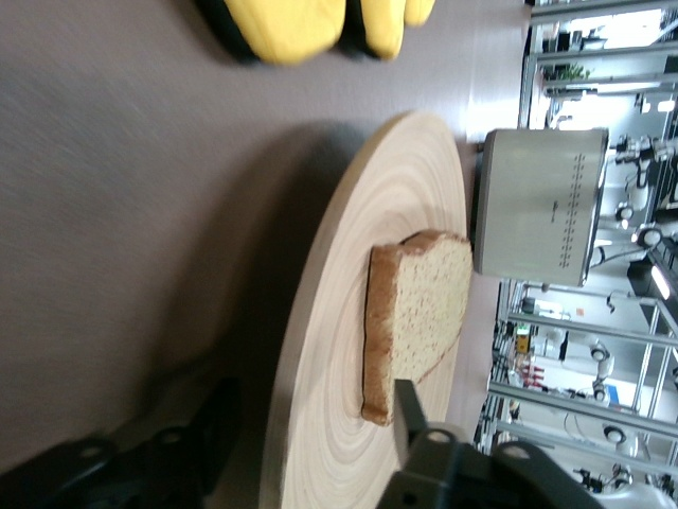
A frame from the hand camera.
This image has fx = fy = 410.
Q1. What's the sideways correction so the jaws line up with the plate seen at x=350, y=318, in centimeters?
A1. Right 1.5 cm

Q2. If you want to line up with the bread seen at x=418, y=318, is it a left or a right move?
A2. Right

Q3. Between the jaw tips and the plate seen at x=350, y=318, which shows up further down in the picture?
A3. The jaw tips

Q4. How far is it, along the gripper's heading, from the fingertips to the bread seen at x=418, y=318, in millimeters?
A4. 118 mm

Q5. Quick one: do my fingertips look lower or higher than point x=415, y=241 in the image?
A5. Lower

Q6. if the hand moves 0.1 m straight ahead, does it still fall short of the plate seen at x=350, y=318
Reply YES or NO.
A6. NO

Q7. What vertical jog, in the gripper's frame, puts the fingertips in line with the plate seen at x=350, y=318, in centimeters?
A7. Up 2.3 cm

